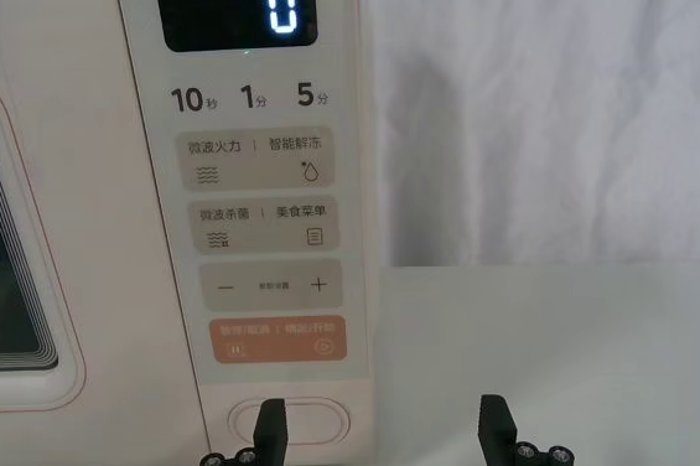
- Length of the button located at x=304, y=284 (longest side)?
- approximately 58 millimetres
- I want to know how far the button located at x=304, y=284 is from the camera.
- approximately 204 millimetres
